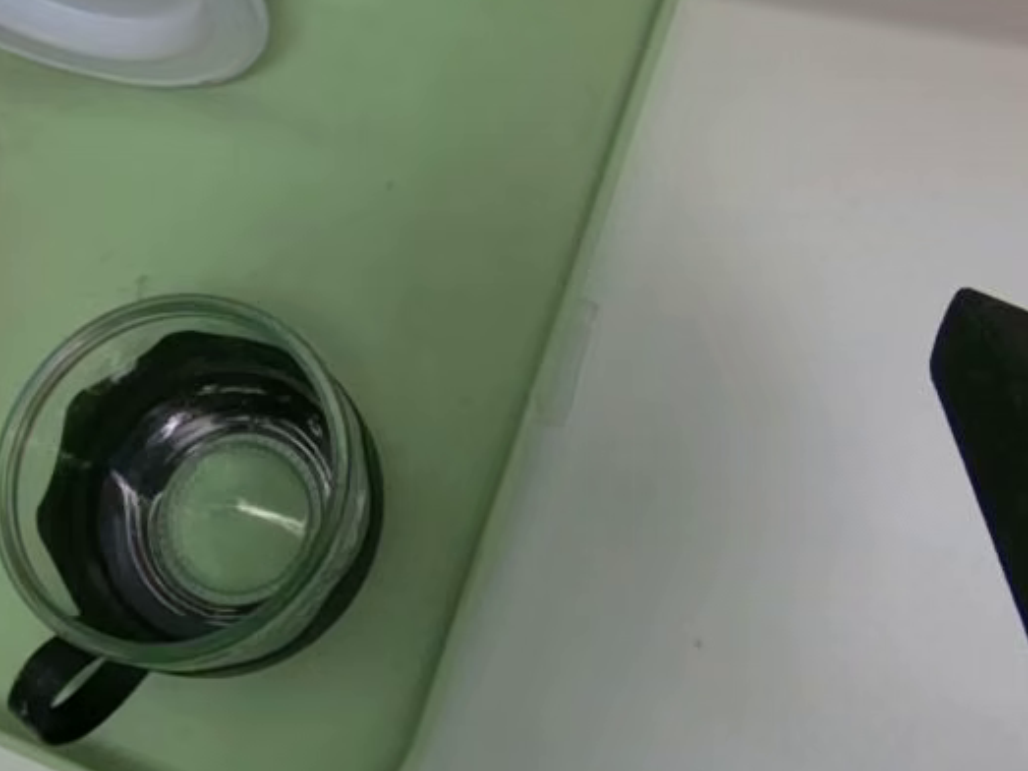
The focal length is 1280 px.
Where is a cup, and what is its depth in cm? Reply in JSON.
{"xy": [185, 490], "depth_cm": 30.3}
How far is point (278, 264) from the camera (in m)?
0.318
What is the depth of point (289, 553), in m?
0.293
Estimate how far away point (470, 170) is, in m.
0.313
